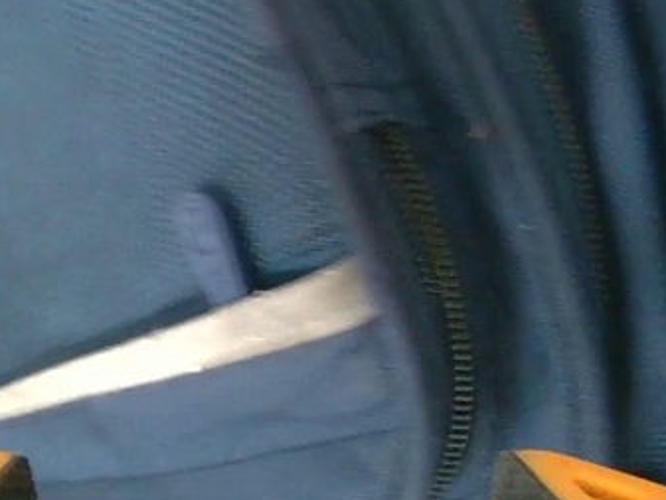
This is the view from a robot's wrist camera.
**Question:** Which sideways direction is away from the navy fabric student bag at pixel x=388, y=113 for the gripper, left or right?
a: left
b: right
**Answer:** a

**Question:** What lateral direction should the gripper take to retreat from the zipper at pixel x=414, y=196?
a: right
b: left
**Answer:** b

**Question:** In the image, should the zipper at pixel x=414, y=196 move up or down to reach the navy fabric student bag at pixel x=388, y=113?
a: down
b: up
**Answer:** b

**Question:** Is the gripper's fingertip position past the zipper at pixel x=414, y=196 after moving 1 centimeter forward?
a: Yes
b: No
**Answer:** b

